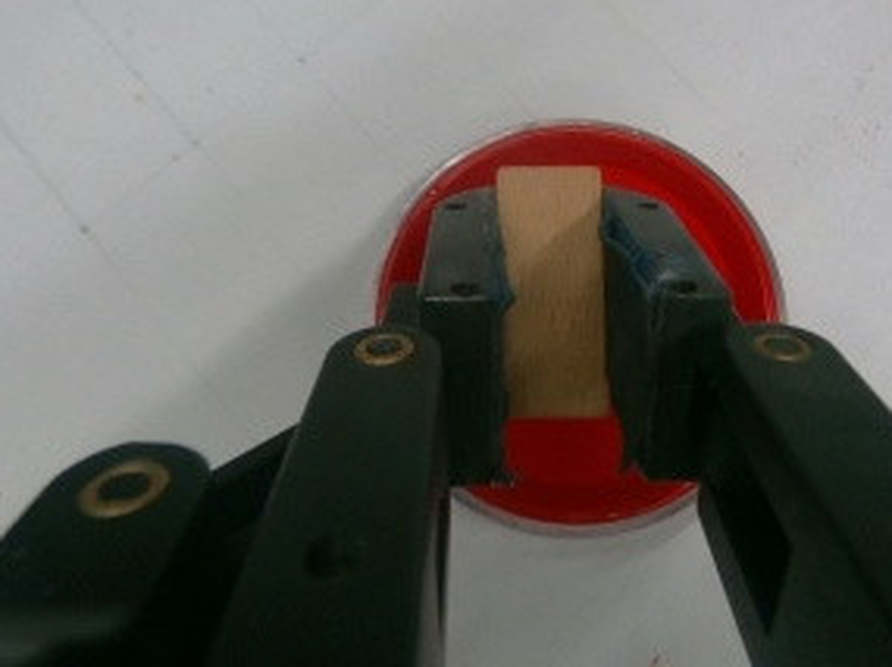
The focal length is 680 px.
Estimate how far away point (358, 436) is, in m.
0.063
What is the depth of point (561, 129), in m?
0.133
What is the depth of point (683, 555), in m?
0.134
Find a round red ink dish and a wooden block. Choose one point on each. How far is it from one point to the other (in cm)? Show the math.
Round red ink dish: at (571, 496), depth ≈ 12.4 cm
Wooden block: at (549, 198), depth ≈ 10.1 cm
Gap across the image ≈ 5.1 cm
Depth gap = 12.4 - 10.1 = 2.3 cm
Straight-line distance = √(gap across the image² + depth gap²) = √(5.1² + 2.3²) = 5.6 cm
